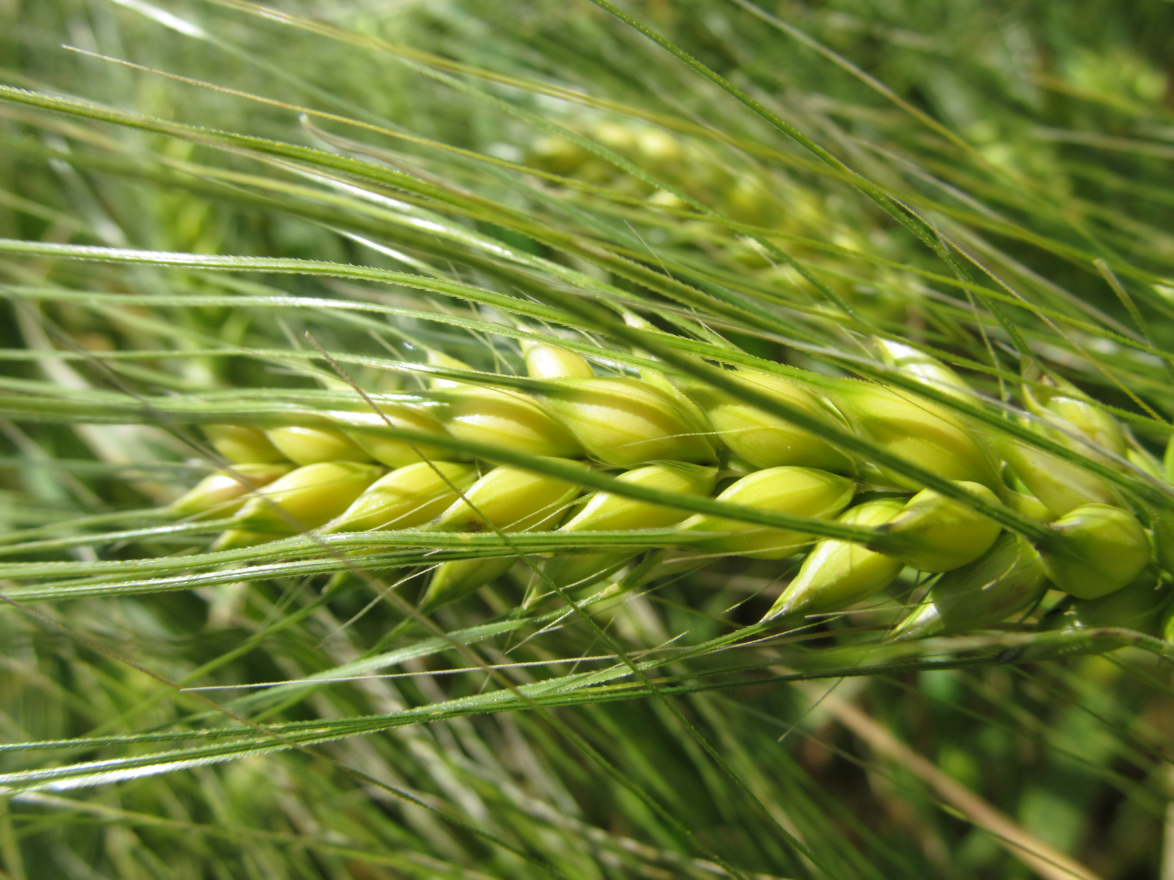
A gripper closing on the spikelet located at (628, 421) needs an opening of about 0.5 cm.
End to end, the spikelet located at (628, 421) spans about 1.0 cm.
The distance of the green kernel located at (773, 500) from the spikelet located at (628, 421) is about 0.9 cm.
